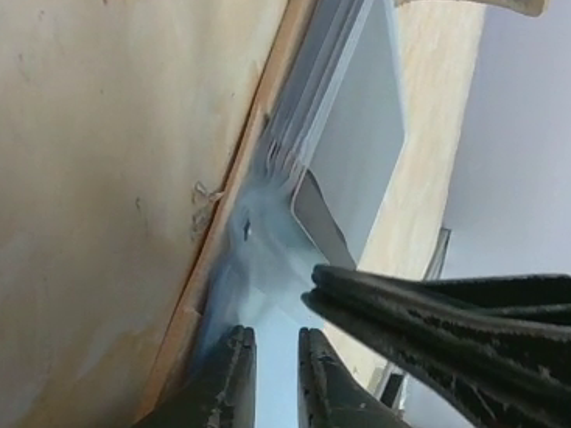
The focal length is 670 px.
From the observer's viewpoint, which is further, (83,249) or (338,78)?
(338,78)

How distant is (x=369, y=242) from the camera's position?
30.6cm

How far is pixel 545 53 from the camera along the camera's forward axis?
0.586 metres

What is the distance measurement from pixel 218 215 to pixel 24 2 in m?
0.066

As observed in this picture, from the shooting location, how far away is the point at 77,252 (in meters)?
0.093

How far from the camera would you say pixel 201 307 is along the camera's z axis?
13.2 cm

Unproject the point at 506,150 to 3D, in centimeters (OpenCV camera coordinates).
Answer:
(20.7, -5.9, 63.9)

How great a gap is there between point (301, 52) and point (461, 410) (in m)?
0.087

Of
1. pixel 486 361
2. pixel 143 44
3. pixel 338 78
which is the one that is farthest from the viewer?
pixel 338 78

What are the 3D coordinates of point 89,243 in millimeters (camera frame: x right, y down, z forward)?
(-28, 4, 95)

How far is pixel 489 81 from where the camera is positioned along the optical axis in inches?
24.21

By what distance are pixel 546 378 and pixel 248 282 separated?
2.62 inches

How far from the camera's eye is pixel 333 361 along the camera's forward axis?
0.120 meters

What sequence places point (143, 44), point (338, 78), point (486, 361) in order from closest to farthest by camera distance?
point (143, 44), point (486, 361), point (338, 78)

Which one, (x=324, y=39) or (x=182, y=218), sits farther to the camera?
(x=324, y=39)

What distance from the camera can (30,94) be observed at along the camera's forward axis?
0.077 meters

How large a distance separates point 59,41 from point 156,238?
42mm

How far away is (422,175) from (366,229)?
0.183 meters

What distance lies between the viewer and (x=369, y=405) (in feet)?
0.322

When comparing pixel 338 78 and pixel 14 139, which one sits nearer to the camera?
pixel 14 139

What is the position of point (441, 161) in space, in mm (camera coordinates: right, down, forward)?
(110, -37, 484)

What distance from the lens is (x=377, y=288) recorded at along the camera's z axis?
0.157 metres

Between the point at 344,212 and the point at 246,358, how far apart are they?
88 mm
